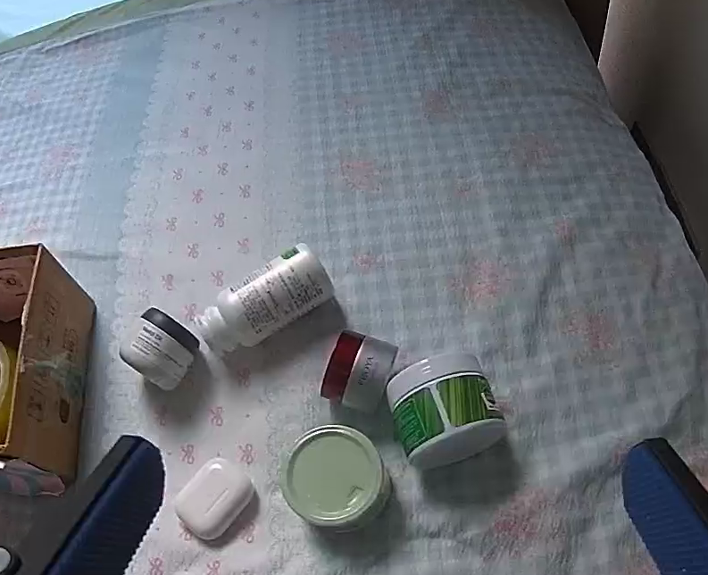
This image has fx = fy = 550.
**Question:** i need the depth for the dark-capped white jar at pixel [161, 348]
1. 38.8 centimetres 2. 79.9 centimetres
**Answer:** 1.

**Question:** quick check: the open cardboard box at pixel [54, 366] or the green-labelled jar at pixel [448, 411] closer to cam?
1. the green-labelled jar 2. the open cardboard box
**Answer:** 1.

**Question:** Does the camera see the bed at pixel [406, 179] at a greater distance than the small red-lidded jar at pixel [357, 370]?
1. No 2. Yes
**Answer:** 2.

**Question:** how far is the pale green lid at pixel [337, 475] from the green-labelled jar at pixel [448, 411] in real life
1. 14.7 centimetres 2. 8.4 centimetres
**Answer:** 2.

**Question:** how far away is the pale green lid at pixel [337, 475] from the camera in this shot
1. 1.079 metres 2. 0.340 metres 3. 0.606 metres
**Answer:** 2.

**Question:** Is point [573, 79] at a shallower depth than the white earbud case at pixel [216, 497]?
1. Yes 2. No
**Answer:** 2.

